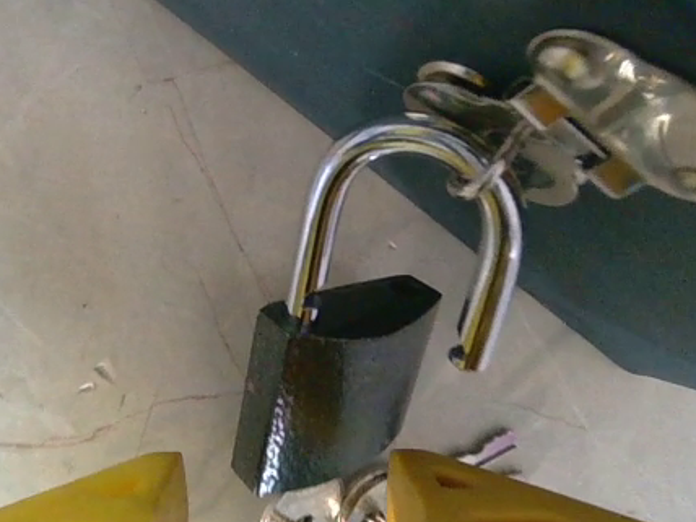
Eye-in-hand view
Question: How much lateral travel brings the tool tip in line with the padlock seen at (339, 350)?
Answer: 0.007 m to the right

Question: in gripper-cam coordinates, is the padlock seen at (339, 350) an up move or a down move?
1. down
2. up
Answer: 2

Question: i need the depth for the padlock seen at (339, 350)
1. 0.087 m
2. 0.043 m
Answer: 1

